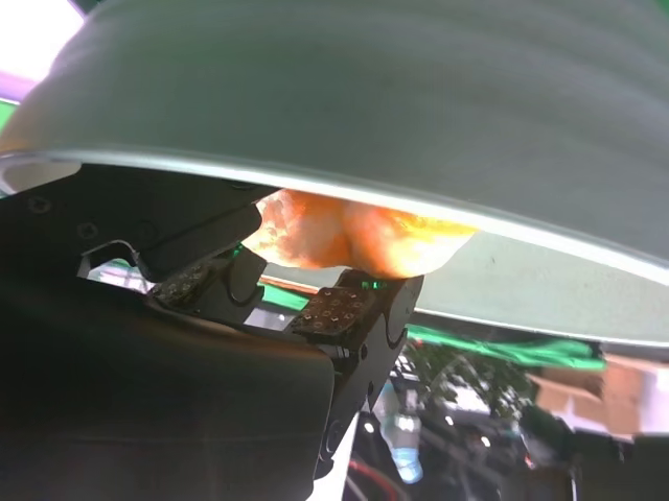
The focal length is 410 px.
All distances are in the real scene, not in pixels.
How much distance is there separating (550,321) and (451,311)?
0.160 ft

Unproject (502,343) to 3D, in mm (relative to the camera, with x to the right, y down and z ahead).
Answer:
(409, 239, 1020)

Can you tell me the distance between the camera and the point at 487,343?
1011 millimetres

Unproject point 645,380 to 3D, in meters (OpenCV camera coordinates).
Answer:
(1.449, 0.623, 1.904)

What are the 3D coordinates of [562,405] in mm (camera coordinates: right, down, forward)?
(1171, 821, 2111)

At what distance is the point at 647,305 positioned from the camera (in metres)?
0.13

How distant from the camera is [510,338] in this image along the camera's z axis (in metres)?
1.03

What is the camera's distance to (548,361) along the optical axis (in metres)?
1.08

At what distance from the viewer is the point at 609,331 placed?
0.14 meters

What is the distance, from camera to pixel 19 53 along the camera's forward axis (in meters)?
0.20

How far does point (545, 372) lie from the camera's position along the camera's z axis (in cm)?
206.2

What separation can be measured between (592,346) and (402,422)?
556mm

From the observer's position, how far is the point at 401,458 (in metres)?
1.17

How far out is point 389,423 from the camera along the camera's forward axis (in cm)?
127.4
